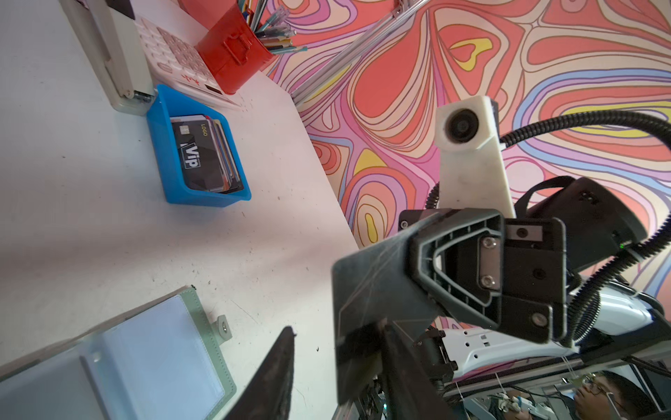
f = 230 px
### What's the depth to the surface at 294,121? I need it in m.
0.713m.

### Looking at this photo, what's the depth of the surface at 603,50? I need it in m.
0.568m.

### Measure the surface at 219,322 to the surface at 100,126, straight line. I need it in m.
0.212m.

### Distance of the surface at 183,328 from the lens? I need it in m.
0.206m.

### What's the depth to the surface at 185,352? I need it in m.
0.199m.

### what is distance of the surface at 217,396 to the camera
I need it in m.
0.206m.

